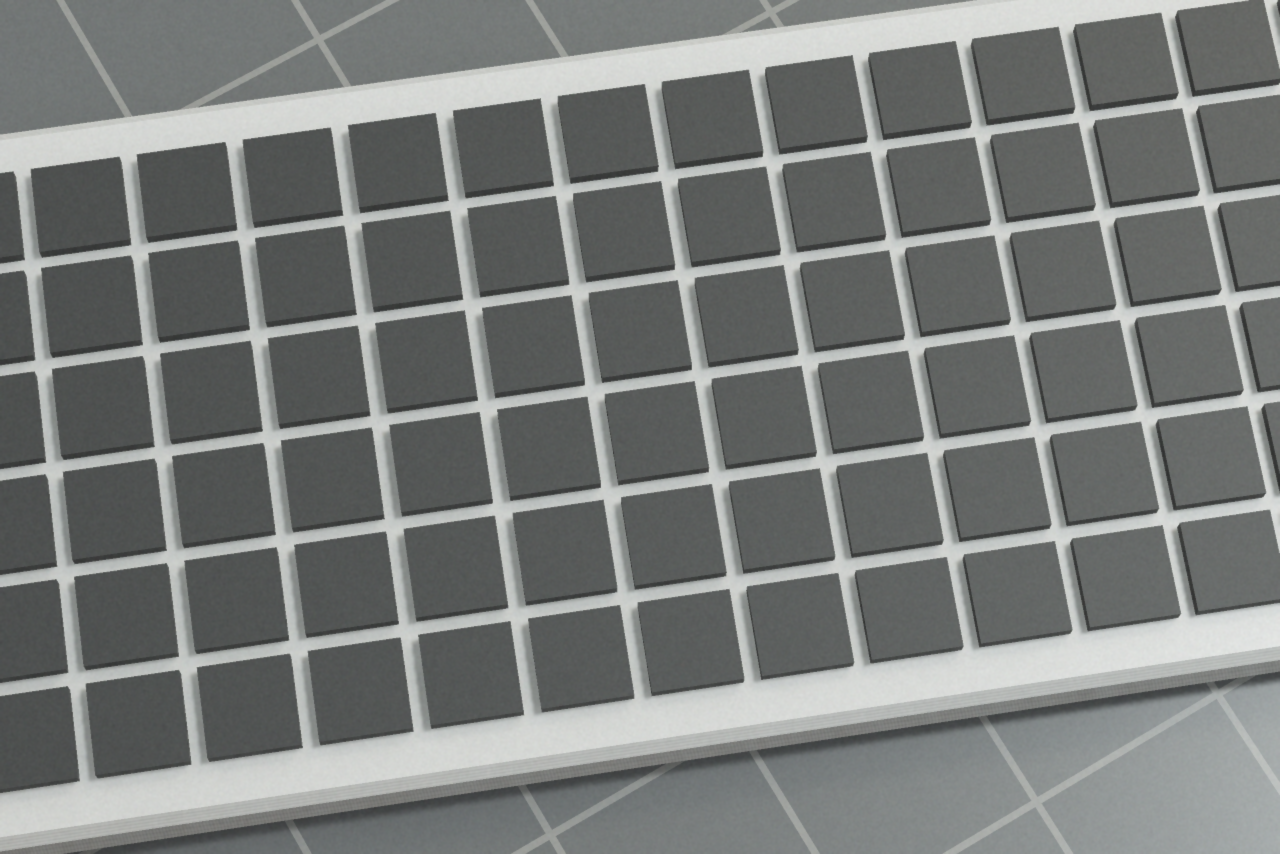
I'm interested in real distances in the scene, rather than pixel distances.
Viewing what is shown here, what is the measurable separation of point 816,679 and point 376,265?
0.351 feet

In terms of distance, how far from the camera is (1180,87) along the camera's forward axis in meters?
0.60

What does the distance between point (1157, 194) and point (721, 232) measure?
0.257 ft

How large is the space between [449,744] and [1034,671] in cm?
10.1

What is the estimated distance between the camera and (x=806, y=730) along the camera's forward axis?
0.57m

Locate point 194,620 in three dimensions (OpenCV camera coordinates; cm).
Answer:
(-7.6, 3.3, 56.8)

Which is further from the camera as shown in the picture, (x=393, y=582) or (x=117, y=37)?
(x=117, y=37)

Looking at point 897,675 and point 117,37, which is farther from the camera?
point 117,37

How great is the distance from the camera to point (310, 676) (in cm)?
56.8

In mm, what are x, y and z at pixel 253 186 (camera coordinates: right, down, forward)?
(-69, -43, 591)

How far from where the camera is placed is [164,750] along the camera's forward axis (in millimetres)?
561

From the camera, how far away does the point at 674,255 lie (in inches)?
23.29

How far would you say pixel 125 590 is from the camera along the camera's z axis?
0.57 m

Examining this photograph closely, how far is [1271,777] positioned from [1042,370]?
0.08 metres

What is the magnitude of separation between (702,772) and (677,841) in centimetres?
1.3

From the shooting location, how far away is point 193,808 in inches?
22.09

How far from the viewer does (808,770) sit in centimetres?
57.8

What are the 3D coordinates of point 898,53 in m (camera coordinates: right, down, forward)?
(0.047, -0.068, 0.600)

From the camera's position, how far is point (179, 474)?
1.888ft

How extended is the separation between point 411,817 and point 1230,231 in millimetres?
178

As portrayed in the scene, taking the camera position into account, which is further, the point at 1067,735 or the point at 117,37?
the point at 117,37
